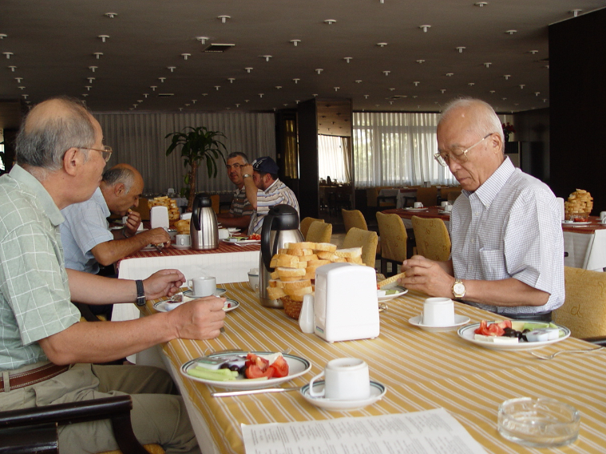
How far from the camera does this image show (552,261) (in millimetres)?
1854

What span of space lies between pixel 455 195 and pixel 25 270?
13820 millimetres

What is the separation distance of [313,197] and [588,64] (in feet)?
25.6

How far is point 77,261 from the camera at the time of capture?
10.1 ft

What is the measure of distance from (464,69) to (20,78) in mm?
7636

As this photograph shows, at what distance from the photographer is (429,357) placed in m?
1.31

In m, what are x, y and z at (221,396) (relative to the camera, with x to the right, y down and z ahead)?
(-0.15, 0.32, 1.10)

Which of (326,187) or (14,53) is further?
(326,187)

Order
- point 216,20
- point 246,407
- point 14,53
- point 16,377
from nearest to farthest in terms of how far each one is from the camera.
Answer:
1. point 246,407
2. point 16,377
3. point 216,20
4. point 14,53

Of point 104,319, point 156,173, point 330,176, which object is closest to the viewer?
point 104,319

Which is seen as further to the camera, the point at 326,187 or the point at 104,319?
the point at 326,187

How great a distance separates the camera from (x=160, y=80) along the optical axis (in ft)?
34.3

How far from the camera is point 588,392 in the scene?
1.06 metres

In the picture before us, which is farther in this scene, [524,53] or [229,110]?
[229,110]

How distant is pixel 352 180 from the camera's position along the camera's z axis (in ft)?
44.6

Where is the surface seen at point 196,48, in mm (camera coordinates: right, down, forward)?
(-1472, -2461, 8004)

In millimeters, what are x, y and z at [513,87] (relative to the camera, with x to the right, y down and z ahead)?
(4573, -3031, 12685)

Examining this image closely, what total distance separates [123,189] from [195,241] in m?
0.75

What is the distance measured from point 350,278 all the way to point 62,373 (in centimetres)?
82

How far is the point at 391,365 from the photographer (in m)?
1.26

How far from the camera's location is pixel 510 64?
9.95m

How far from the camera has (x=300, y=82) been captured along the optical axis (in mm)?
11135

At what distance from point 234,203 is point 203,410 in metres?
4.94
